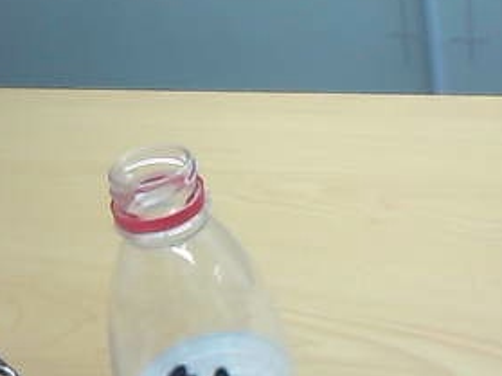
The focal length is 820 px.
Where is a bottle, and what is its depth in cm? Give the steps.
Pixel: (191, 308)
Edges: (112, 364), (276, 322)
Size in pixels = sqrt((276 - 112)^2 + (364 - 322)^2) = 169 px
True size: about 5.9 cm
Distance from the camera = focal length * true size / size in pixels = 820 * 5.9 / 169 = 28.6 cm
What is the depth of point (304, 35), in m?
2.162
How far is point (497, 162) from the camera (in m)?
0.671
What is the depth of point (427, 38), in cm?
202.7
